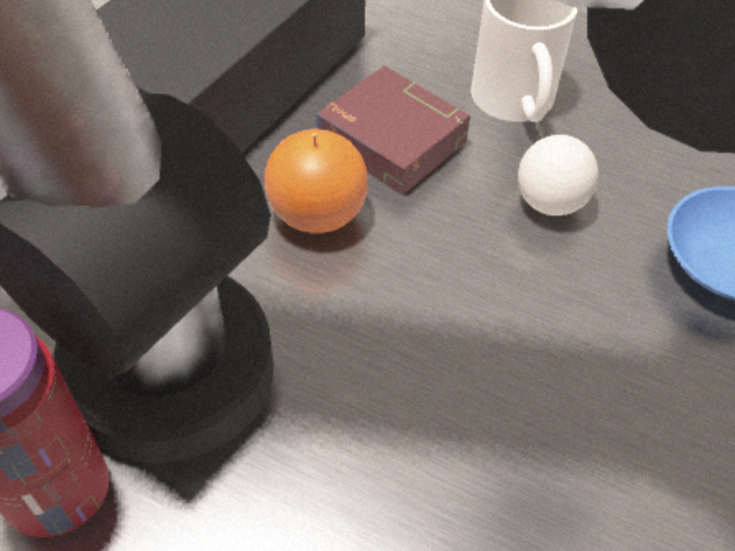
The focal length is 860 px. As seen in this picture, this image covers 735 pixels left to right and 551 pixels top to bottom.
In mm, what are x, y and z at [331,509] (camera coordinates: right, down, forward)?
(-21, 135, 492)

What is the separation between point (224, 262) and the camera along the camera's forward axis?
438 mm

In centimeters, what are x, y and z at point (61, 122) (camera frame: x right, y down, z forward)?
(-12.8, -6.3, 36.9)

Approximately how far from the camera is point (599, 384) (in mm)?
549

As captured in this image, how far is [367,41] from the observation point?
76.1 centimetres

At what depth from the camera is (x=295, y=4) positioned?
655mm

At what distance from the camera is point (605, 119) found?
2.319ft

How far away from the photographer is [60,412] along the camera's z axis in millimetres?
413

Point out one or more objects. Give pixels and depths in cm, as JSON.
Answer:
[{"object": "mug", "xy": [520, 53], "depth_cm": 65.2}, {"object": "box", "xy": [242, 18], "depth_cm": 64.2}, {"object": "ball", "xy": [558, 175], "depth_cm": 59.7}]

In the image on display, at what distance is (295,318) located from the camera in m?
0.576

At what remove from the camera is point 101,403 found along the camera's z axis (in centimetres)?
49.3
